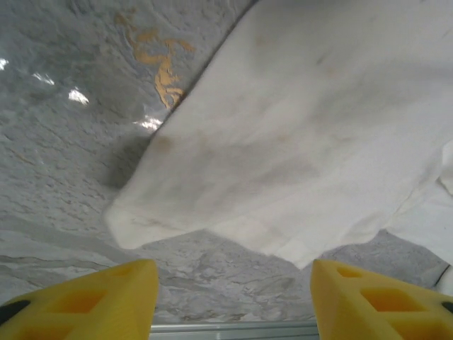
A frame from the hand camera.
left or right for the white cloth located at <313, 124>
Right
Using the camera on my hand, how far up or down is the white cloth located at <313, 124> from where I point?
3.3 cm up
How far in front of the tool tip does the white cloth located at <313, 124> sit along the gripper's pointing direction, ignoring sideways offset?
About 6.5 cm
